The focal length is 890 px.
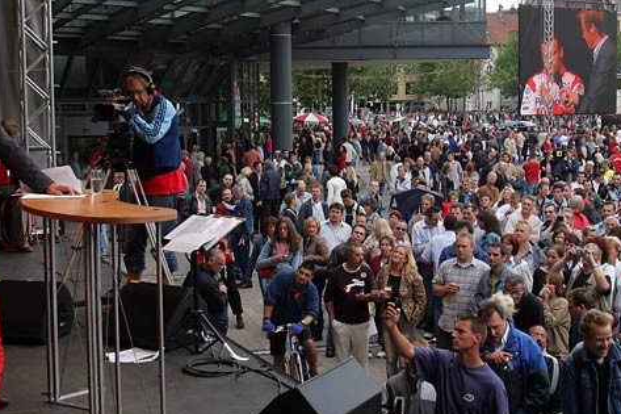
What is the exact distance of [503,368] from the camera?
19.7 feet

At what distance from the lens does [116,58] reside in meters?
25.8

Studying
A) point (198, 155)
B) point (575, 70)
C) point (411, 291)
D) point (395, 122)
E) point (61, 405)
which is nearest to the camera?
point (61, 405)

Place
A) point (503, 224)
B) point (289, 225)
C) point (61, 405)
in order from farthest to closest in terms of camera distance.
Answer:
point (503, 224)
point (289, 225)
point (61, 405)

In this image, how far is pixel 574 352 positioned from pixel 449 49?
26490 millimetres

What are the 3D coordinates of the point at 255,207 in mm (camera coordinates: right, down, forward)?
(-1091, -1, 17728)

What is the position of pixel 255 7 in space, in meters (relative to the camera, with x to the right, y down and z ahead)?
(-1.23, -4.47, 19.91)

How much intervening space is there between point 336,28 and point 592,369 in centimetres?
2153

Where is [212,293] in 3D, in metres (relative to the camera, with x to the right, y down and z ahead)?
(-0.90, 0.79, 8.20)

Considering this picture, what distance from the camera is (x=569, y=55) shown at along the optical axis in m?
43.1

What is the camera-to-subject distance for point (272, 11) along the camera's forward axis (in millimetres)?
21804

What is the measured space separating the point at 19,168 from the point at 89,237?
618 millimetres

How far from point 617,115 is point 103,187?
2152 inches

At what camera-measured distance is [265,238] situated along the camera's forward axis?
41.5 ft

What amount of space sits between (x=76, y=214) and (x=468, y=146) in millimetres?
26378

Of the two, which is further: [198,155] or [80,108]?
[80,108]

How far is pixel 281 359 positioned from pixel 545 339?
7.77ft

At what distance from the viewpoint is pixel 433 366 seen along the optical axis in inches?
211

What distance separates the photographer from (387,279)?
28.9 feet

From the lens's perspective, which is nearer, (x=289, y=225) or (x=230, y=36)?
(x=289, y=225)

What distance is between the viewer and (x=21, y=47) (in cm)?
1018

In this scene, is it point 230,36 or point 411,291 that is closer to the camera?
point 411,291

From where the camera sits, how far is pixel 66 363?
226 inches
